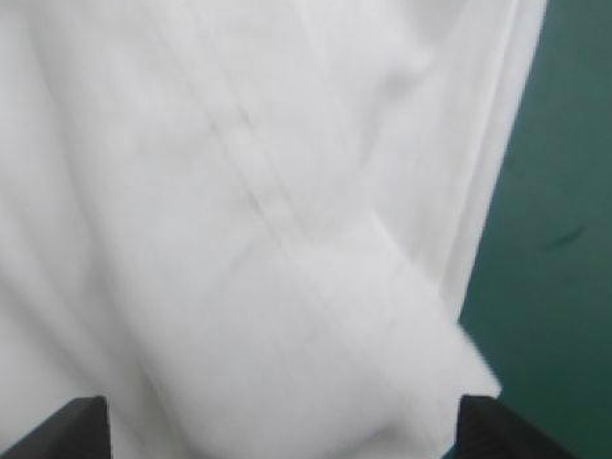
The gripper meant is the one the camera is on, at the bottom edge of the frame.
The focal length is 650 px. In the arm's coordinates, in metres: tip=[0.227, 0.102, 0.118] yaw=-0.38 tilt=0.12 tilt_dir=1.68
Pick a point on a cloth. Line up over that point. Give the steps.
Cloth: pixel (194, 206)
Spot straight below the gripper: (279, 428)
Gap right in the image: about -0.016 m
Gap up in the image: about 0.043 m
Image right, in the arm's axes = (cos(yaw), sin(yaw)) = (cos(-0.38), sin(-0.38)) = (0.929, -0.371)
Image up, in the arm's axes = (-sin(yaw), cos(yaw)) = (0.371, 0.929)
Move = gap right * image right + gap up * image up = -0.016 * (0.929, -0.371) + 0.043 * (0.371, 0.929) = (0.001, 0.046) m
Goal = tip + move = (0.227, 0.102) + (0.001, 0.046) = (0.228, 0.148) m
Length of the move = sqrt(0.001^2 + 0.046^2) = 0.046 m
Already lined up (within 0.02 m)? 0.046 >= 0.02, so no
